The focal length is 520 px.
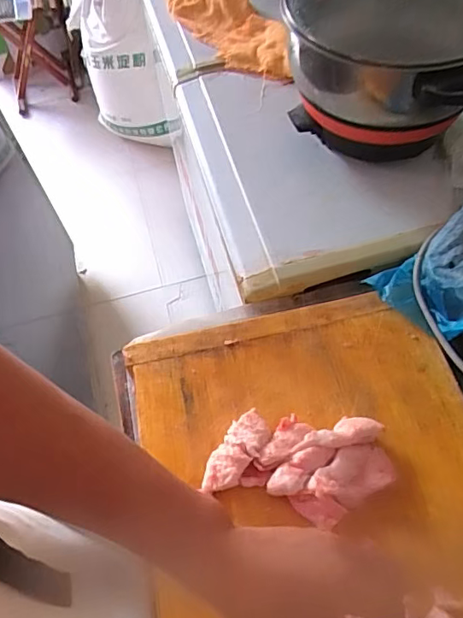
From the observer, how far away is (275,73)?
0.91 m

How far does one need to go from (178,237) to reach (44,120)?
90.8cm

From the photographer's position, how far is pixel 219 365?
0.60m

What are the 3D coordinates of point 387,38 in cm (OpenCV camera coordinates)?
(22.4, -38.8, 73.7)

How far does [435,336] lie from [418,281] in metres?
0.07

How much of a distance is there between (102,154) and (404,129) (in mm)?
1933

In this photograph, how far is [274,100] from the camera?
33.95 inches

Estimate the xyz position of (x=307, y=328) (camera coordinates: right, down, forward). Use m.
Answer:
(0.091, 0.024, 0.619)

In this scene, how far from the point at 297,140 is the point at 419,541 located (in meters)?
0.56

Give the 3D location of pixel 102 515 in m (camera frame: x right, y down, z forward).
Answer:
(-0.087, 0.140, 0.353)

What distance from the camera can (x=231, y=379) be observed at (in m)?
0.59

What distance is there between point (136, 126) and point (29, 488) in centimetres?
195.5

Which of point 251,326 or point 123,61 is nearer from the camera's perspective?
point 251,326

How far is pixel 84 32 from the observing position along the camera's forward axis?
2.00 meters

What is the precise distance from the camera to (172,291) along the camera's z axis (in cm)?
178.1

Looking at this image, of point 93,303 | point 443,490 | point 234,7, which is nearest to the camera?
point 443,490

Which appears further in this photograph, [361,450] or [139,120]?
[139,120]

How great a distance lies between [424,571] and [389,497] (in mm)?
71

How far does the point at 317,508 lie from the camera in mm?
493

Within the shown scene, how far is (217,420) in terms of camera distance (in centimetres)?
56.5

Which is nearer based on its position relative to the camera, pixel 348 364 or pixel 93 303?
pixel 348 364

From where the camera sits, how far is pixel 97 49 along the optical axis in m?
1.92

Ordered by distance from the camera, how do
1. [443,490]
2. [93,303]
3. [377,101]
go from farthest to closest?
[93,303] → [377,101] → [443,490]
